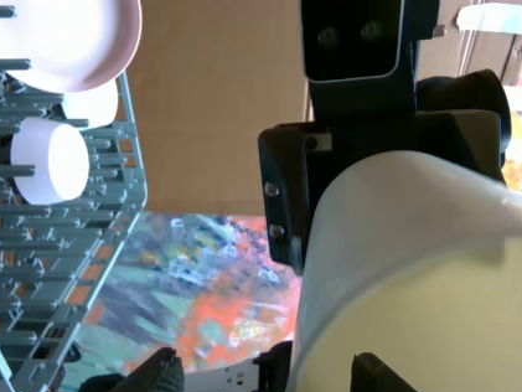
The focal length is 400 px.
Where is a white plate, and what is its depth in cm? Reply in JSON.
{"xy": [75, 35], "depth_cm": 47.6}
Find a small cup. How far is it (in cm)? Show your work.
Location: (47, 147)
Edge pixels: (49, 120), (49, 204)
Size in the image = 204 - 120 = 84 px
Actual size: about 10.2 cm
Depth = focal length * actual size / size in the image = 400 * 10.2 / 84 = 48.6 cm
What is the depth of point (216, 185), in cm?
96.0
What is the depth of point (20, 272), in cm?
46.5
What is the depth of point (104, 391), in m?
0.522
